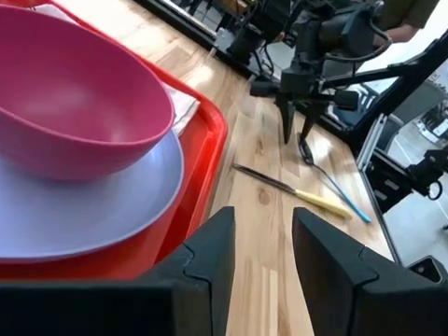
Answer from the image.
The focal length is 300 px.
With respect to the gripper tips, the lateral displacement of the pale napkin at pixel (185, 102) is 4 inches to the left.
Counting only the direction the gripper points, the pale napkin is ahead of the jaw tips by 14 inches.
